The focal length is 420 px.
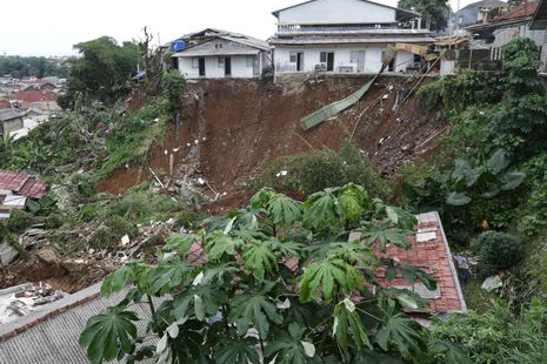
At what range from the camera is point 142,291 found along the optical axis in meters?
2.79

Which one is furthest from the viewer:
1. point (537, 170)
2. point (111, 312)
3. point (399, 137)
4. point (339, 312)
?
point (399, 137)

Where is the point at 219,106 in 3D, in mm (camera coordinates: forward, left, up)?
(24678, 3263, 4548)

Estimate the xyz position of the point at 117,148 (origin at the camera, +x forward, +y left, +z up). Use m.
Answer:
(23.73, 9.14, 1.97)

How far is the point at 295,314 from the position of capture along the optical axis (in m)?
2.77

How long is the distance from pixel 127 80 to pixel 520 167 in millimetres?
26167

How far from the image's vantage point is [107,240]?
15846 mm

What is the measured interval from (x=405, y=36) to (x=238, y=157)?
1318cm

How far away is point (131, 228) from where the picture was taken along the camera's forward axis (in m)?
16.3

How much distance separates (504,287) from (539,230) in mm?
2198

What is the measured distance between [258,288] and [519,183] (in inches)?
499

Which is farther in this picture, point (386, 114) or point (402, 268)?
point (386, 114)

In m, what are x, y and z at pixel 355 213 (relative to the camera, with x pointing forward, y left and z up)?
(3.06, -0.57, -0.21)

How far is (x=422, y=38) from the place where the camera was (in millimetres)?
26224

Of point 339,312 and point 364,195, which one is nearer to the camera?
point 339,312

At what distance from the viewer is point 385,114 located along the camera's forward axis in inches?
827

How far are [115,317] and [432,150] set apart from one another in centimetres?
1628

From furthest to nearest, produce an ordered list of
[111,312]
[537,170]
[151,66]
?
[151,66] → [537,170] → [111,312]

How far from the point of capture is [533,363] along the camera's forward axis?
5341 millimetres

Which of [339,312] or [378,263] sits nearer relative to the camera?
[339,312]

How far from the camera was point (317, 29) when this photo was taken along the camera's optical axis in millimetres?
30256

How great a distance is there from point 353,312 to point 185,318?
3.49 ft

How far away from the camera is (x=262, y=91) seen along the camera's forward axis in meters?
24.9
